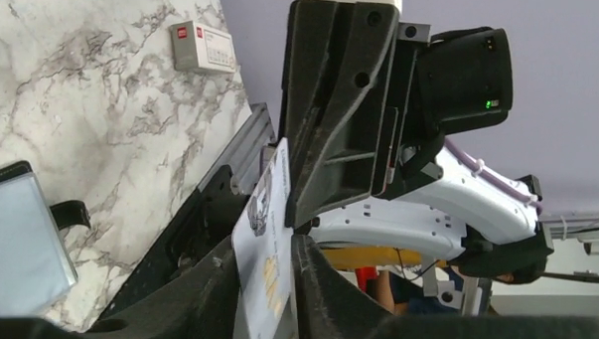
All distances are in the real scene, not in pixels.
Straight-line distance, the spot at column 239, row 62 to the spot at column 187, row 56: 249 mm.
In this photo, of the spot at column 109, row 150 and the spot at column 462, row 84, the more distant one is the spot at column 109, row 150.
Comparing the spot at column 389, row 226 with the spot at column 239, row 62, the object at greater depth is the spot at column 239, row 62.
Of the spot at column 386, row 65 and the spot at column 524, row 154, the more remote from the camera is the spot at column 524, row 154.
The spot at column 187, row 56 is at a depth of 529 mm.
